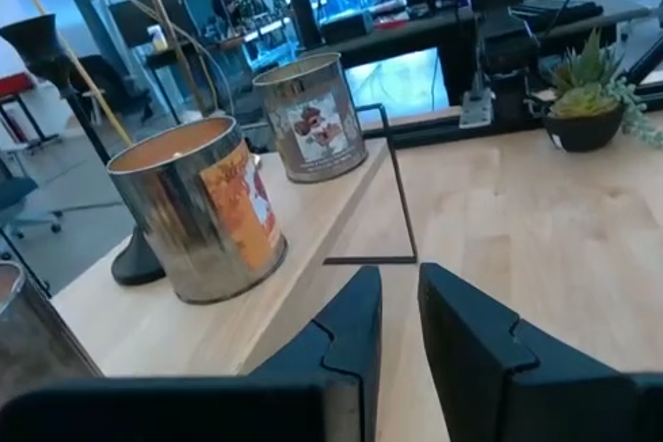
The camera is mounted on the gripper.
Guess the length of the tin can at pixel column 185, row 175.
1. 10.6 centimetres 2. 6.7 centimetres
1
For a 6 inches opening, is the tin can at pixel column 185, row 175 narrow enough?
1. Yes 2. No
1
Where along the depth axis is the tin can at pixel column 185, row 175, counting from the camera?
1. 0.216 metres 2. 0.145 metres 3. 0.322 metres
1
